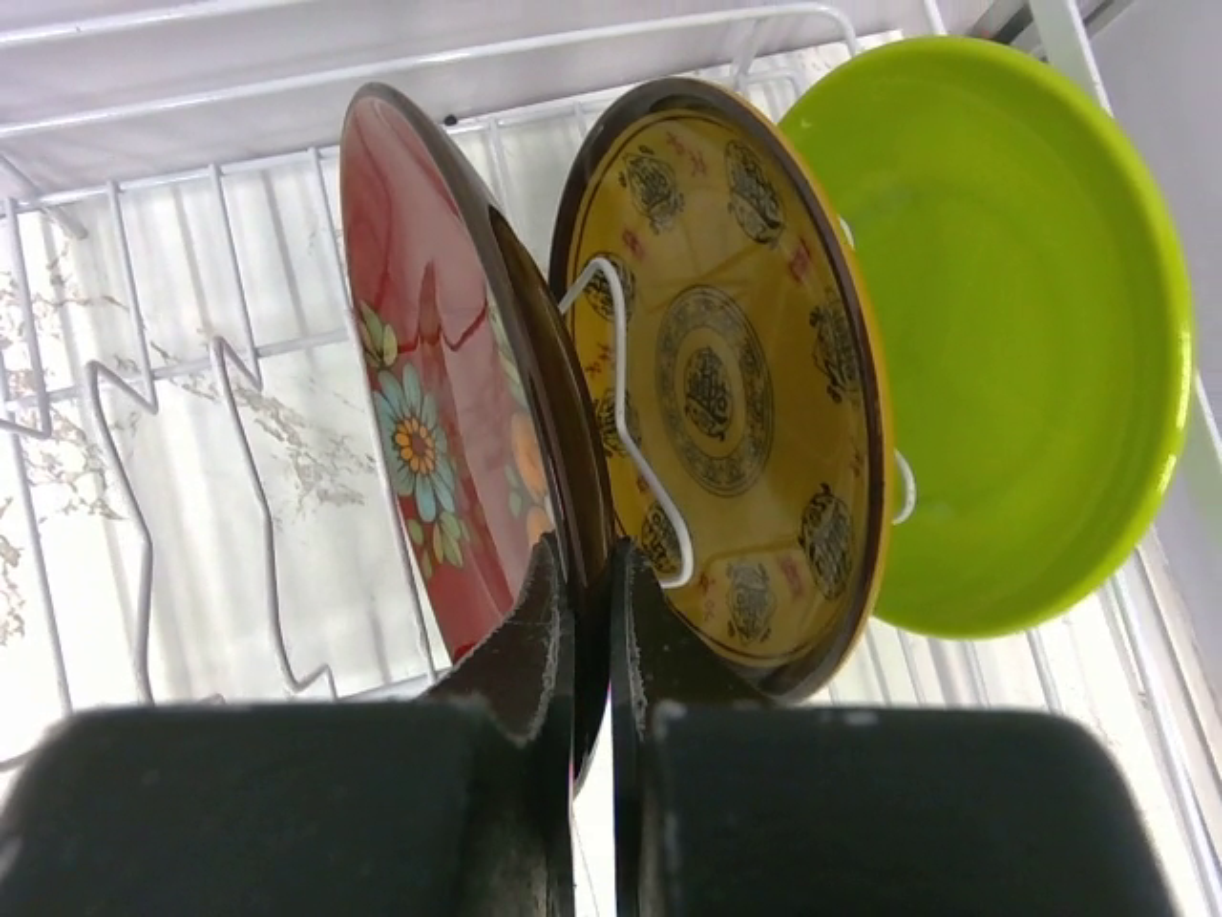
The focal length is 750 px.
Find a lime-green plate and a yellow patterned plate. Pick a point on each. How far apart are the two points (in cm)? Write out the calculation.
Lime-green plate: at (1012, 228), depth ~ 16.5 cm
Yellow patterned plate: at (757, 419), depth ~ 17.4 cm
Difference in the image plane ~ 7.0 cm
Depth difference = 17.4 - 16.5 = 0.9 cm
Distance = sqrt(difference in the image plane**2 + depth difference**2) = sqrt(7.0**2 + 0.9**2) = 7.1 cm
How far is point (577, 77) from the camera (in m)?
0.264
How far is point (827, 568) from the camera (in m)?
0.154
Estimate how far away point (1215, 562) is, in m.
0.307
